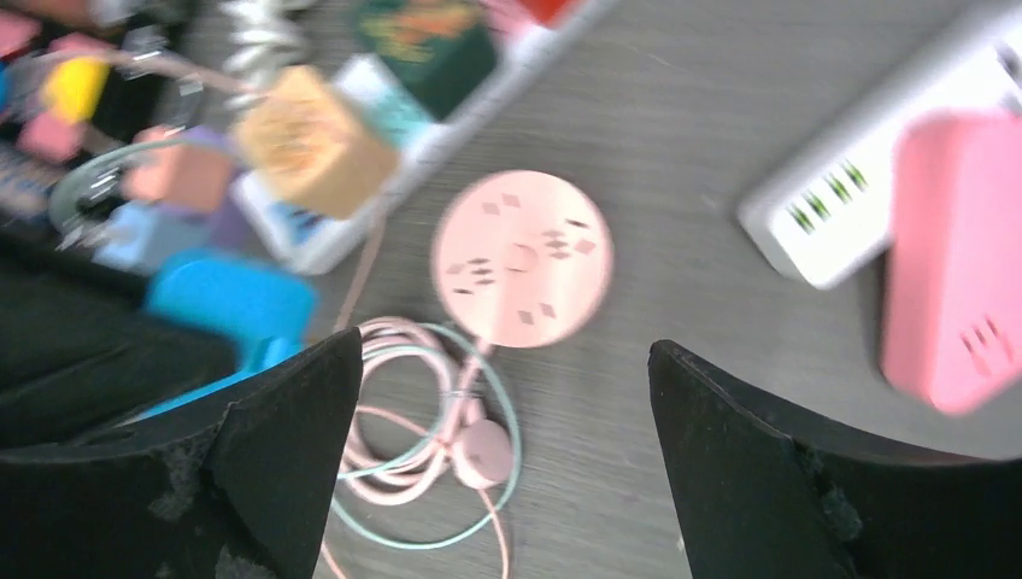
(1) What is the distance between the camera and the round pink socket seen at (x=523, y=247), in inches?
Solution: 11.6in
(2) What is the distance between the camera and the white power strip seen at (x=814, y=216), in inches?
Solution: 9.9in
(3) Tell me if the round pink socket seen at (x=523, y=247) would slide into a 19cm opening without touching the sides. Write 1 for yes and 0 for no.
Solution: 1
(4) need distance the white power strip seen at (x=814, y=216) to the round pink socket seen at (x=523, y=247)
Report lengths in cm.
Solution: 14.7cm
